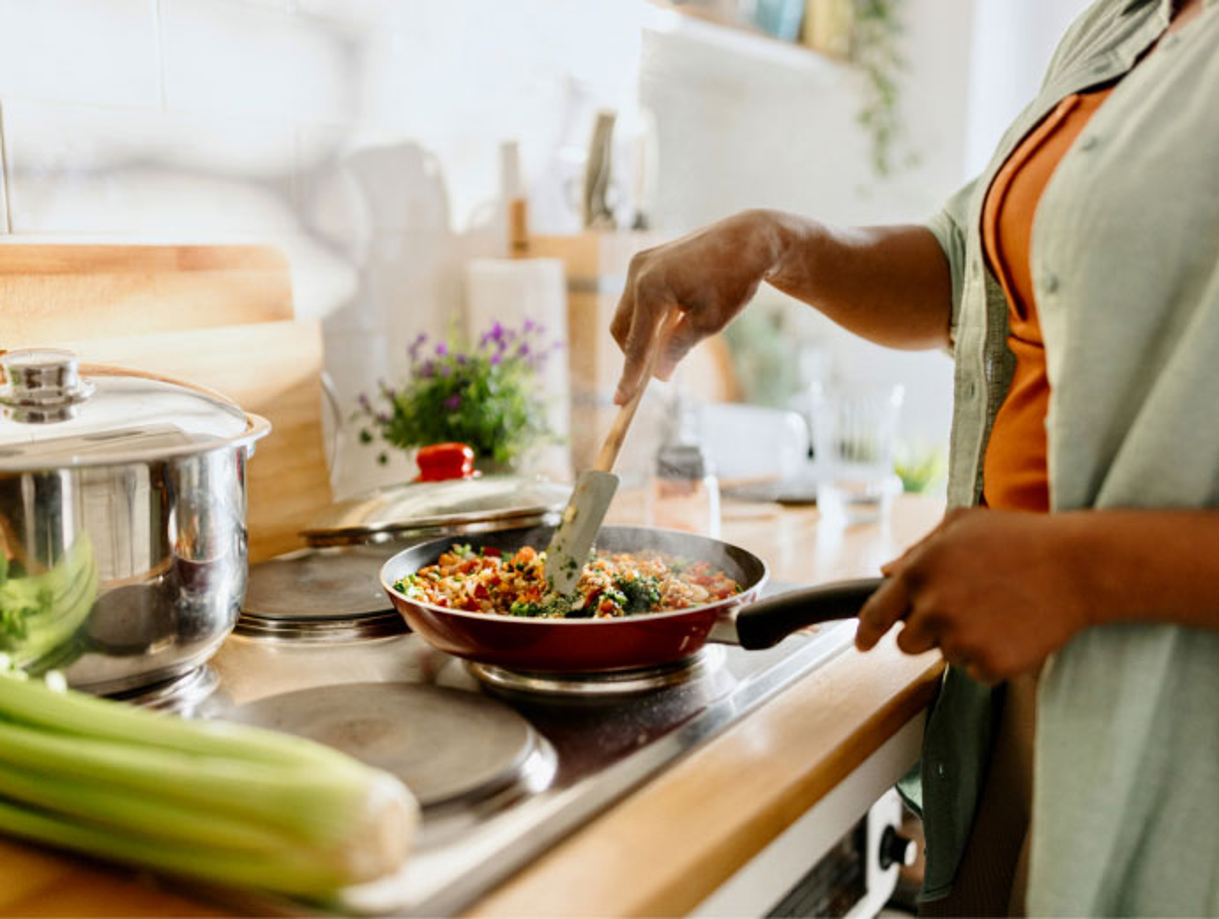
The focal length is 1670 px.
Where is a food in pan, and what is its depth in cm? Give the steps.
Position in the image: (589, 598)
Edge pixels: (398, 584), (737, 587)
Size in pixels = sqrt((737 - 398)**2 + (587 - 584)**2) = 339 px
Real size ~ 22.9 cm
Depth = focal length * real size / size in pixels = 1670 * 22.9 / 339 = 112.8 cm
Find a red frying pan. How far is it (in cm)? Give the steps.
Position in the image: (626, 630)
Edge pixels: (403, 612), (873, 591)
Size in pixels = sqrt((873 - 403)**2 + (612 - 591)**2) = 470 px
Real size ~ 28.9 cm
Depth = focal length * real size / size in pixels = 1670 * 28.9 / 470 = 102.7 cm
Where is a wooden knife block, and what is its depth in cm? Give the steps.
Position in the image: (599, 345)
Edge pixels: (578, 235), (596, 455)
Size in pixels = sqrt((596 - 578)**2 + (455 - 235)**2) = 221 px
Real size ~ 24.0 cm
Depth = focal length * real size / size in pixels = 1670 * 24.0 / 221 = 181.4 cm
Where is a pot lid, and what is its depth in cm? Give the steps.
Position in the image: (440, 508)
Edge pixels: (302, 532), (567, 493)
Size in pixels = sqrt((567 - 302)**2 + (532 - 493)**2) = 268 px
Real size ~ 20.8 cm
Depth = focal length * real size / size in pixels = 1670 * 20.8 / 268 = 129.6 cm
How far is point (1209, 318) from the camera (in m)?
0.89
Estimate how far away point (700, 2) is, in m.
2.10
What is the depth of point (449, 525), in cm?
127.6
